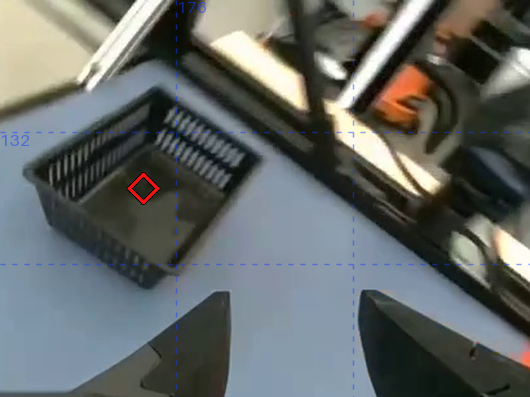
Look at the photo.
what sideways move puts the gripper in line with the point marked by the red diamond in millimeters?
That's 103mm left.
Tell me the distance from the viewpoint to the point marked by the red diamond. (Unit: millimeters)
I'd estimate 345mm.
